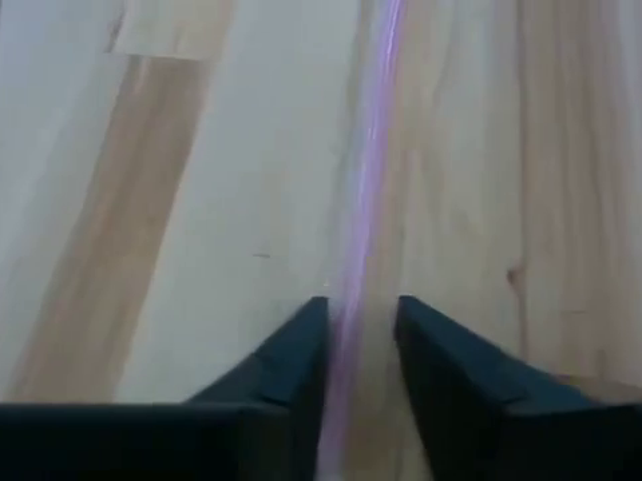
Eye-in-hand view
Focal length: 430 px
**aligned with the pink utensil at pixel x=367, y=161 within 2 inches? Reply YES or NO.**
YES

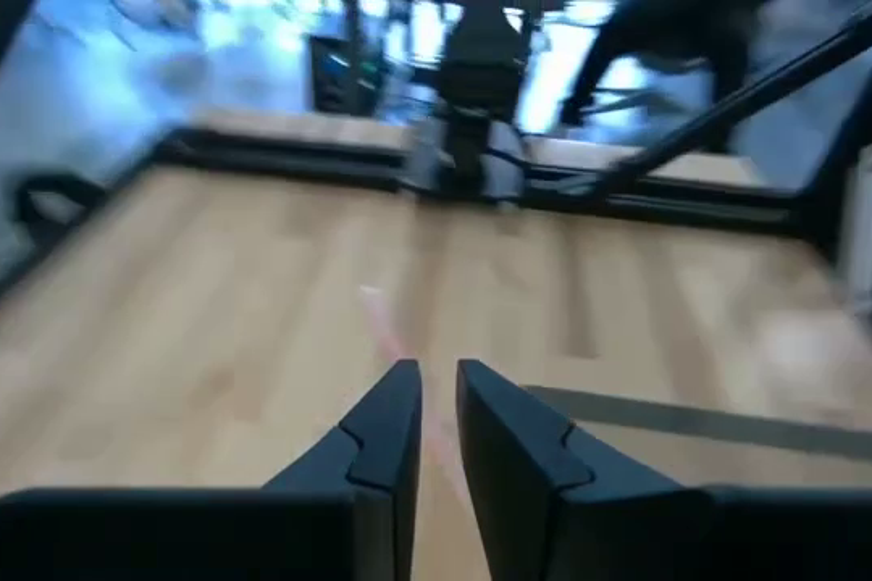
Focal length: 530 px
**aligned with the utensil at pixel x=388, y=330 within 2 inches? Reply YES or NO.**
NO

